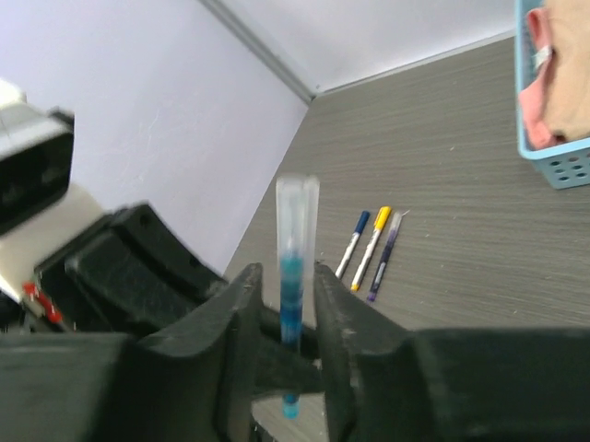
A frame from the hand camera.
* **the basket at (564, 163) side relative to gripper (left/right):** right
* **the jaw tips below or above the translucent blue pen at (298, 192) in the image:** below
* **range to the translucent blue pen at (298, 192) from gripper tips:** 3.9 centimeters
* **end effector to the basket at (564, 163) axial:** 19.7 centimeters
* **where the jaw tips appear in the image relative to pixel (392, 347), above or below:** above
